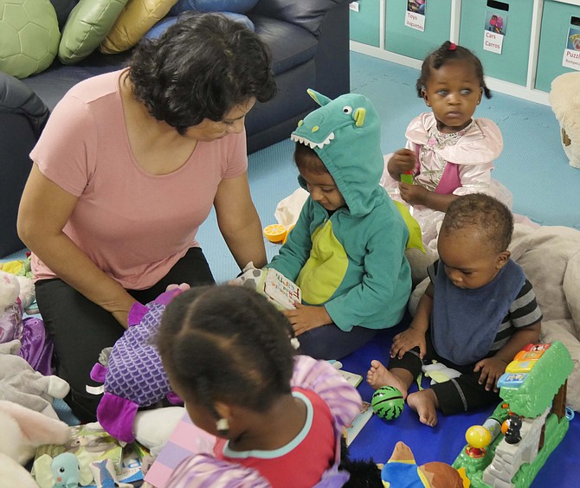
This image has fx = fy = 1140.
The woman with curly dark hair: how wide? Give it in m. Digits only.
0.52
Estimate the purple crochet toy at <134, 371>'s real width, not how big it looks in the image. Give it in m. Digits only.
0.19
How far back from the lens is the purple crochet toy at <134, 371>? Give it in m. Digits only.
2.28
